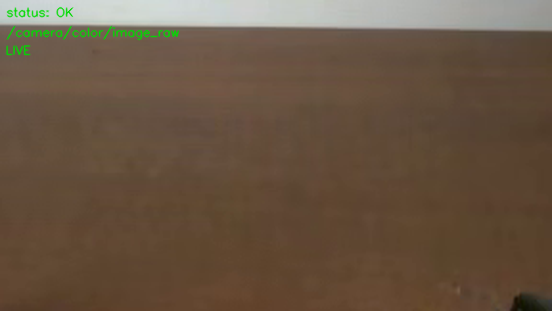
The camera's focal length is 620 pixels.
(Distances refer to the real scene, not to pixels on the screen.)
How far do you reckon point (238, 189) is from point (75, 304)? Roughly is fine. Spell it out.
thirteen centimetres

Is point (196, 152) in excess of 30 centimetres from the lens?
yes

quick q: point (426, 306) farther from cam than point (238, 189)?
no

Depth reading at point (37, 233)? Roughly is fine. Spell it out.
thirty-seven centimetres

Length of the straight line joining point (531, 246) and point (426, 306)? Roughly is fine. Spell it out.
eight centimetres

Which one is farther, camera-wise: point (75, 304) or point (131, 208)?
point (131, 208)

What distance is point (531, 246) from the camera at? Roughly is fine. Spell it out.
thirty-seven centimetres

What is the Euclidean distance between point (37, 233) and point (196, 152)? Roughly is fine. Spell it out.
twelve centimetres

